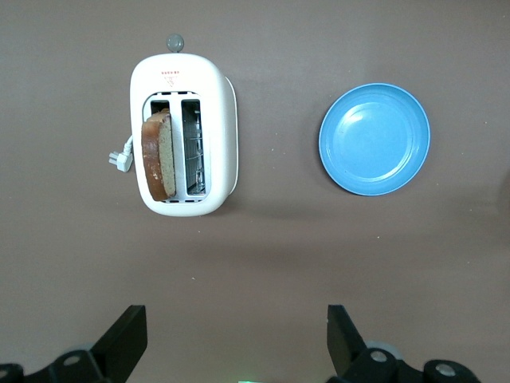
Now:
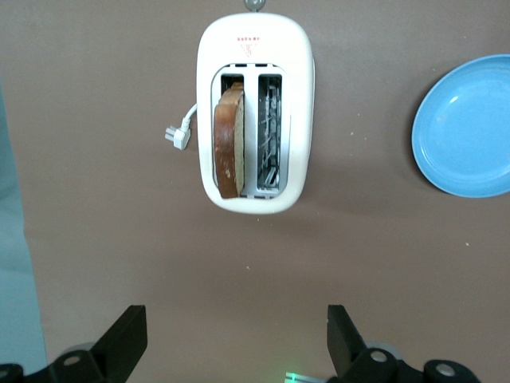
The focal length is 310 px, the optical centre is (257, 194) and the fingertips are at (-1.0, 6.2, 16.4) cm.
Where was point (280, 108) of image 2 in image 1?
[201, 126]
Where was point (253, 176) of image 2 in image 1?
[182, 184]
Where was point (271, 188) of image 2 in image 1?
[199, 193]
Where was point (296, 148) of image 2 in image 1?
[216, 158]
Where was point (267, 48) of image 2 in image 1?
[186, 79]
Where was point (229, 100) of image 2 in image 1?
[155, 118]
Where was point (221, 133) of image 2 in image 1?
[147, 143]
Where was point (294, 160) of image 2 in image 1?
[215, 168]
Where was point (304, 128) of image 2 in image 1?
[221, 141]
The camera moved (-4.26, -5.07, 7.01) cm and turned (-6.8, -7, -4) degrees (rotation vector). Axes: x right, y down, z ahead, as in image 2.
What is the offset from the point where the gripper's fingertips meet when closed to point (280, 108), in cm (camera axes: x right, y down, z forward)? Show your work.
Match in image 1: (201, 126)
Lens distortion: small
Corrected for the turn = (201, 126) rotated by (6.8, 7, 4) degrees = (244, 85)
Disparity in x = 244 - 280 = -36 px
Pixels from centre = 244 - 257 = -13 px
Depth = (focal length * move right - pixels from centre * move ahead) / disparity = (310 * (-4.26) - (-13) * 7.01) / (-36) = (-1320.6 - (-91.13)) / (-36) = -1229.47 / (-36) = 34.2 cm
Right of the camera = (x - centre x) * depth / focal length = (280 - 257) * 34.2 / 310 = 2.5 cm
Down from the camera = (y - centre y) * depth / focal length = (108 - 194) * 34.2 / 310 = -9.5 cm
Offset = (right, down, depth) - fingertips = (2.5, -9.5, 34.2) - (-1.0, 6.2, 16.4) = (3.5, -15.7, 17.8) cm
Between the fingers? no
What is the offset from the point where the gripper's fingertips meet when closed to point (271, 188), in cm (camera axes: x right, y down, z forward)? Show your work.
Match in image 1: (199, 193)
Lens distortion: small
Corrected for the turn = (199, 193) rotated by (6.8, 7, 4) degrees = (239, 154)
Disparity in y = 154 - 188 = -34 px
Pixels from centre = 154 - 194 = -40 px
Depth = (focal length * move down - pixels from centre * move ahead) / disparity = (310 * (-5.07) - (-40) * 7.01) / (-34) = (-1571.7 - (-280.4)) / (-34) = -1291.3 / (-34) = 38.0 cm
Right of the camera = (x - centre x) * depth / focal length = (271 - 257) * 38.0 / 310 = 1.7 cm
Down from the camera = (y - centre y) * depth / focal length = (188 - 194) * 38.0 / 310 = -0.7 cm
Offset = (right, down, depth) - fingertips = (1.7, -0.7, 38.0) - (-1.0, 6.2, 16.4) = (2.7, -6.9, 21.6) cm
Between the fingers? no
